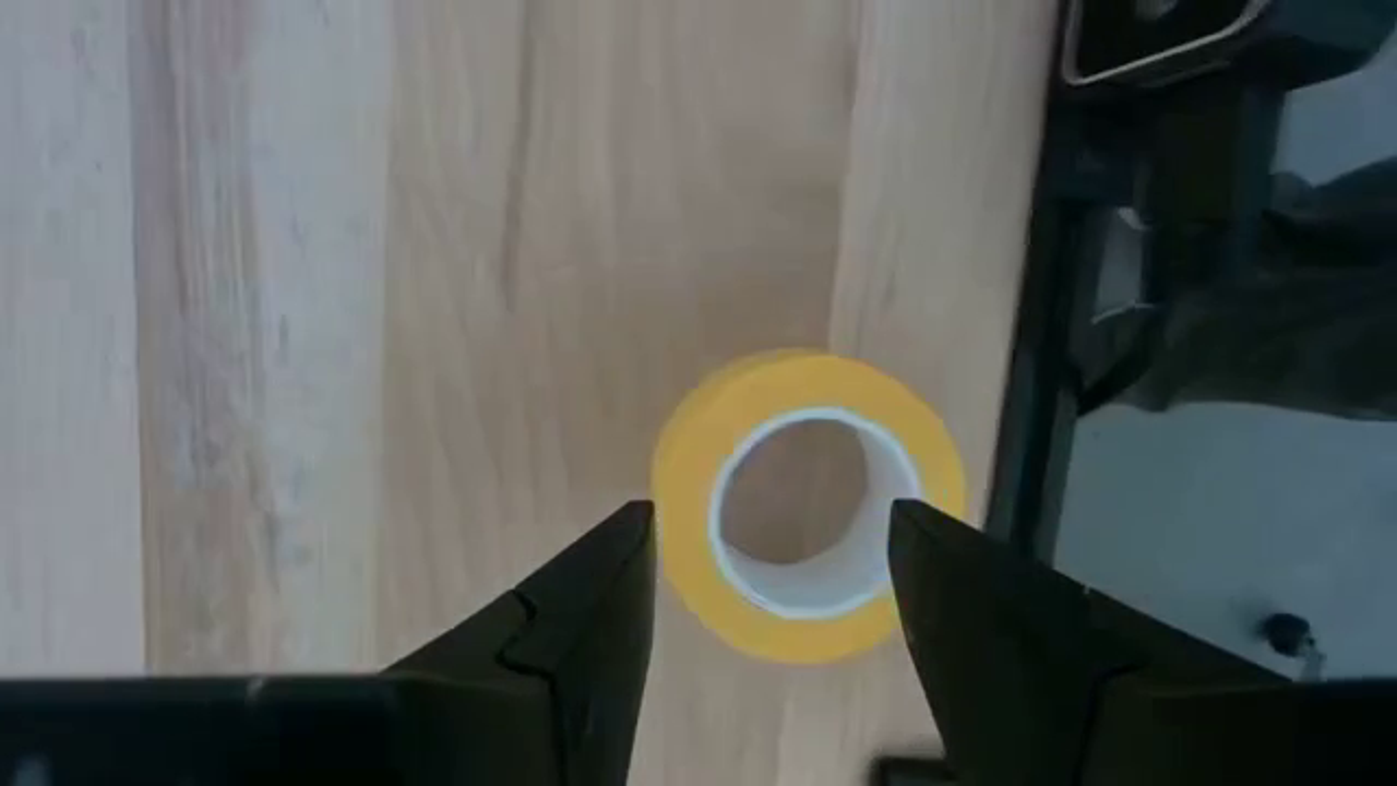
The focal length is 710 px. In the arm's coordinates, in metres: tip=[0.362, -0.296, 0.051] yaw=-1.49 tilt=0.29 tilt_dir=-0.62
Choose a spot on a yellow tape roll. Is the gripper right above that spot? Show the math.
Yellow tape roll: at (808, 507)
Where the gripper would land: (731, 482)
Offset right in the picture ~ 0.024 m
Offset up in the picture ~ -0.013 m
Picture right, in the arm's axes = (cos(yaw), sin(yaw)) = (cos(-1.49), sin(-1.49)) = (0.081, -0.997)
Picture up, in the arm's axes = (-sin(yaw), cos(yaw)) = (0.997, 0.081)
Move = offset right * picture right + offset up * picture up = 0.024 * (0.081, -0.997) + (-0.013) * (0.997, 0.081) = (-0.011, -0.025) m
Goal = tip + move = (0.362, -0.296) + (-0.011, -0.025) = (0.351, -0.321) m
Distance to move = sqrt((-0.011)**2 + (-0.025)**2) = 0.027 m
Lined up (within 0.02 m)? 0.027 >= 0.02, so no
